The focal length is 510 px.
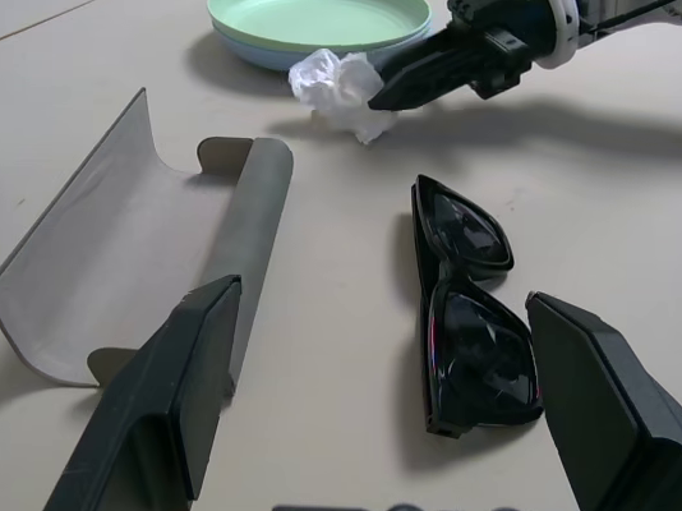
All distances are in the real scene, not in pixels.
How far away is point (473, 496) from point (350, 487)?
0.151ft

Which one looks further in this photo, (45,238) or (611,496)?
(45,238)

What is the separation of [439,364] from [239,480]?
90 mm

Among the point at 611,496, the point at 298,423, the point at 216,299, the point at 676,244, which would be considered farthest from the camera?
the point at 676,244

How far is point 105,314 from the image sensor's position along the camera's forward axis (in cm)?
24.4

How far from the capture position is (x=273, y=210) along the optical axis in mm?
279

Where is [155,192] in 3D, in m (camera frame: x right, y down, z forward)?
(-0.114, -0.038, 0.310)

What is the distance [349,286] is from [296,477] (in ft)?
0.33

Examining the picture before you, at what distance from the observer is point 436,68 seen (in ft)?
1.08

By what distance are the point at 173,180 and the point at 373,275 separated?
5.82 inches

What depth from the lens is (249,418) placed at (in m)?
0.21

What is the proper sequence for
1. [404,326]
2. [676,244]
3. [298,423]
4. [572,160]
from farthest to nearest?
1. [572,160]
2. [676,244]
3. [404,326]
4. [298,423]

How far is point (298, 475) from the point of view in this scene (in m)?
0.19

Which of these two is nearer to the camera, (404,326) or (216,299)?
(216,299)

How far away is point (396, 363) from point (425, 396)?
25 millimetres

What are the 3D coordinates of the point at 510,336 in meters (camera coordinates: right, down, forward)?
(0.076, 0.036, 0.224)

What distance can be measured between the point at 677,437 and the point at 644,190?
0.29m

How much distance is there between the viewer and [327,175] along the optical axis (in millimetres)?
330

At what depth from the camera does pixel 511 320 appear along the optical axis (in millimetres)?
231

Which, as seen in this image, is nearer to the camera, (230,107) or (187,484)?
(187,484)

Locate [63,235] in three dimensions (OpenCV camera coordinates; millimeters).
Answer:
(-124, -9, 224)

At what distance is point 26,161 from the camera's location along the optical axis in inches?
13.29

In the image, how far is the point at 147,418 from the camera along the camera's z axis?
77 mm
